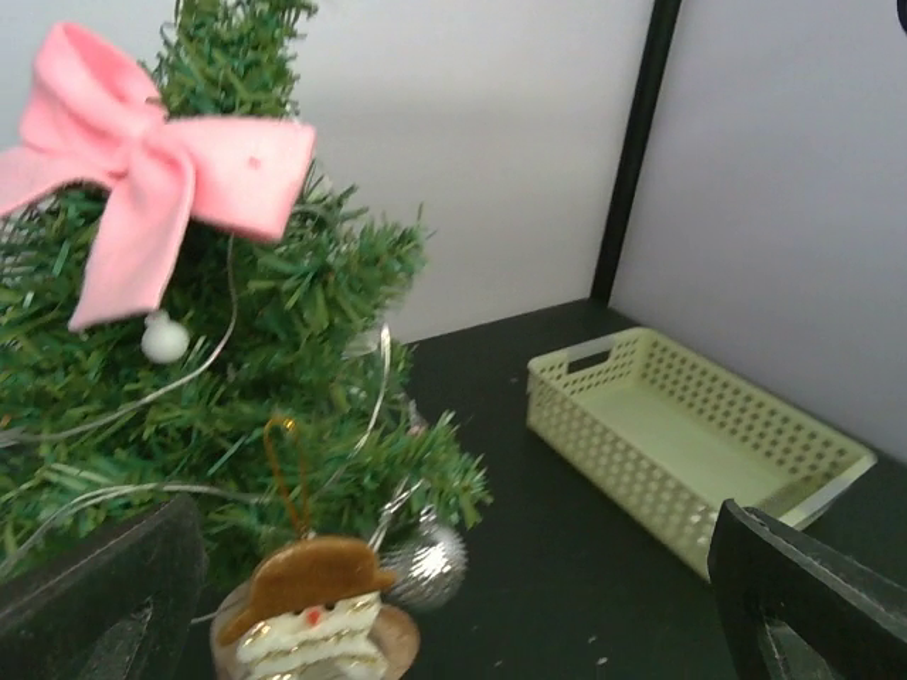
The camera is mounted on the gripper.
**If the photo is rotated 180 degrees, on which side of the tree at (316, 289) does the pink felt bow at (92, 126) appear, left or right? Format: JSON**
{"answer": "right"}

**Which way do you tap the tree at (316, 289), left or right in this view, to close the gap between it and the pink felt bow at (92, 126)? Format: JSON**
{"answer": "left"}

